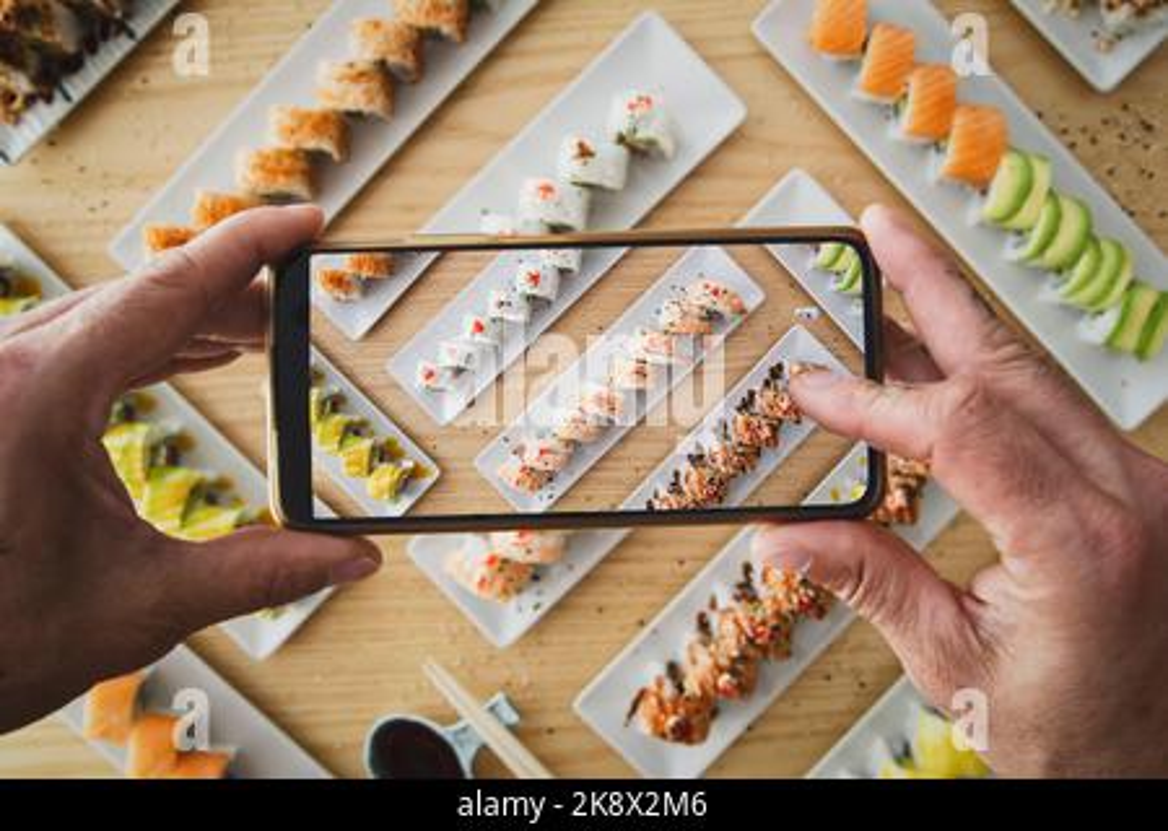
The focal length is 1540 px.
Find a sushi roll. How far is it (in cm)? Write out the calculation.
Location: (489, 575)
Edge pixels: (445, 564), (528, 582)
Apparent size = √((528 − 445)² + (582 − 564)²) = 85 px
Physical size ≈ 4.0 cm
Distance from the camera = focal length × physical size ÷ apparent size = 1540 × 4.0 ÷ 85 = 72.5 cm
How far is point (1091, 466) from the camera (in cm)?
55.0
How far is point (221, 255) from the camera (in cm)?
54.7
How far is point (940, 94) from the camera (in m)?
0.700
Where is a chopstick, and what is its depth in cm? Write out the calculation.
Location: (486, 725)
Edge pixels: (424, 663), (541, 777)
Apparent size = √((541 − 424)² + (777 − 663)²) = 163 px
Physical size ≈ 7.7 cm
Distance from the camera = focal length × physical size ÷ apparent size = 1540 × 7.7 ÷ 163 = 72.7 cm
